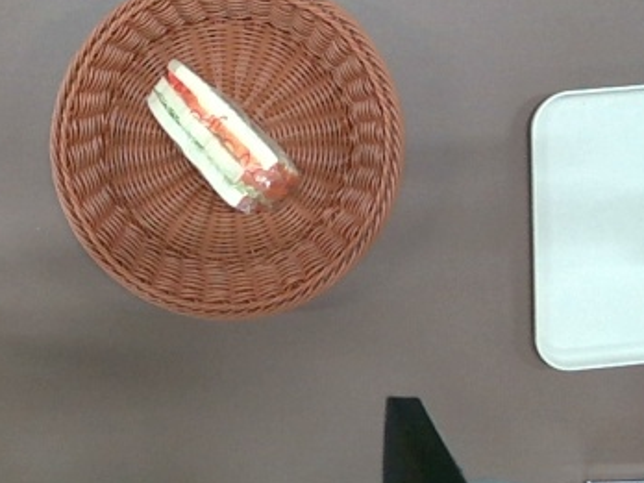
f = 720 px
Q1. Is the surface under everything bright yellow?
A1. No, the surface is a brownish grey.

Q2. Estimate depth: point (261, 391). Tell me briefly.
A2. Estimated at 26.3 inches.

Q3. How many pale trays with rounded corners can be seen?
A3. There is one pale tray.

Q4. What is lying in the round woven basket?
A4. A sandwich is lying in the woven basket.

